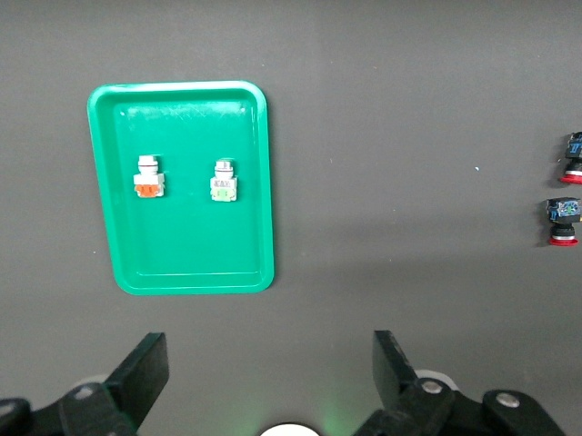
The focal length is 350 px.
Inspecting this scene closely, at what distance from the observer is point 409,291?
2.007 ft

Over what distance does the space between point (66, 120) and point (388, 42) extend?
0.505 m

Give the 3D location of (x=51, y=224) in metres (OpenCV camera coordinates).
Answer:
(-0.405, 0.005, 0.584)

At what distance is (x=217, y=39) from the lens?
1.691 feet

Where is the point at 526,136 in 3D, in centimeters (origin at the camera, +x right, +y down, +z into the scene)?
(36.4, -13.4, 54.8)

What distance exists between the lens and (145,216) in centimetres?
57.9

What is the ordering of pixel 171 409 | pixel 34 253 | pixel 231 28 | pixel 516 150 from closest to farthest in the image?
pixel 231 28 → pixel 516 150 → pixel 34 253 → pixel 171 409

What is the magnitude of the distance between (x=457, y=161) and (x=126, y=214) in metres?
0.541

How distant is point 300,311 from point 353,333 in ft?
0.346

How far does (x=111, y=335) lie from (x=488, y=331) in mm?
683

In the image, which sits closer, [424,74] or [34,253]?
[424,74]

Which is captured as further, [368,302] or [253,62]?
[368,302]

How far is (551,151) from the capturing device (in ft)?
1.814

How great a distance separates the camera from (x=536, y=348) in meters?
0.639

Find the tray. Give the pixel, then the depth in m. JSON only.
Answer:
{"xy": [182, 244], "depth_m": 0.591}

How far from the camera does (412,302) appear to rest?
61.7cm

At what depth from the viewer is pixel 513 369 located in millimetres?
650

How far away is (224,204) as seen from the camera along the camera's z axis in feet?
1.884
